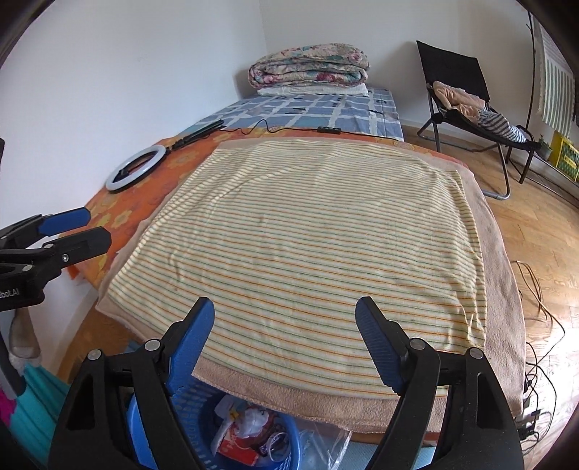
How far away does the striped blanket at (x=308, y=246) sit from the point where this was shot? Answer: ~28.7 cm
